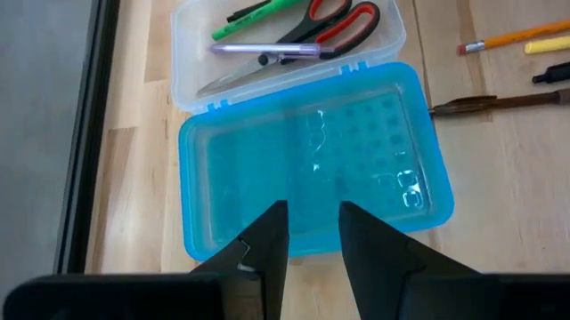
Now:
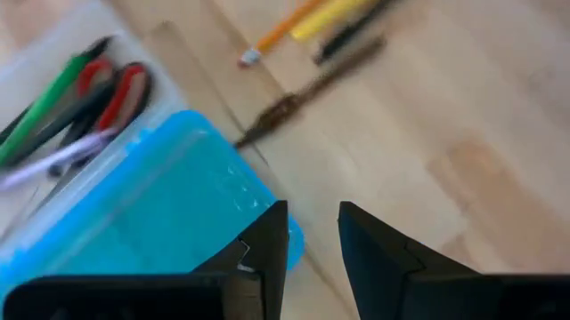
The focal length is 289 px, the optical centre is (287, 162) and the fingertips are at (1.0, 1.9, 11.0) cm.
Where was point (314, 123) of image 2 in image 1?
[499, 129]
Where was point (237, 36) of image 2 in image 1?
[470, 24]
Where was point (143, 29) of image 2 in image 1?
out of view
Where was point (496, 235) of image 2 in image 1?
out of view
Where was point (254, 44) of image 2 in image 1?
[482, 39]
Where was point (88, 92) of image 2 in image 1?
[320, 9]
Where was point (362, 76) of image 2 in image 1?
out of view
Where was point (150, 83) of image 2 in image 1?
[373, 26]
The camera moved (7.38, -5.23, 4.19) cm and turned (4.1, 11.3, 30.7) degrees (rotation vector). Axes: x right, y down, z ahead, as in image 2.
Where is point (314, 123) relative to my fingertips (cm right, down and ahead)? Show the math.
Match in image 1: (499, 129)
Lens distortion: small
Without the rotation = (499, 129) rotated by (-4.1, -11.3, -30.7) degrees = (387, 74)
Parallax in x = 387 - 314 = 73 px
Pixels from centre = 387 - 287 = 100 px
Depth = (focal length * move right - pixels from centre * move ahead) / parallax = (289 * 7.38 - 100 * 4.19) / 73 = (2132.82 - 419) / 73 = 1713.82 / 73 = 23.5 cm
Right of the camera = (x - centre x) * depth / focal length = (314 - 287) * 23.5 / 289 = 2.2 cm
Down from the camera = (y - centre y) * depth / focal length = (123 - 162) * 23.5 / 289 = -3.2 cm
Offset = (right, down, depth) - fingertips = (2.2, -3.2, 23.5) - (1.0, 1.9, 11.0) = (1.2, -5.1, 12.5) cm
Between the fingers? no
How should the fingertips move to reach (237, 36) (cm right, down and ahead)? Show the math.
Match in image 1: (470, 24)
Lens distortion: small
Without the rotation = (470, 24) rotated by (-4.1, -11.3, -30.7) degrees = (318, 5)
Parallax in x = 318 - 237 = 81 px
Pixels from centre = 318 - 287 = 31 px
Depth = (focal length * move right - pixels from centre * move ahead) / parallax = (289 * 7.38 - 31 * 4.19) / 81 = (2132.82 - 129.89) / 81 = 2002.93 / 81 = 24.7 cm
Right of the camera = (x - centre x) * depth / focal length = (237 - 287) * 24.7 / 289 = -4.3 cm
Down from the camera = (y - centre y) * depth / focal length = (36 - 162) * 24.7 / 289 = -10.8 cm
Offset = (right, down, depth) - fingertips = (-4.3, -10.8, 24.7) - (1.0, 1.9, 11.0) = (-5.3, -12.7, 13.7) cm
Between the fingers? no
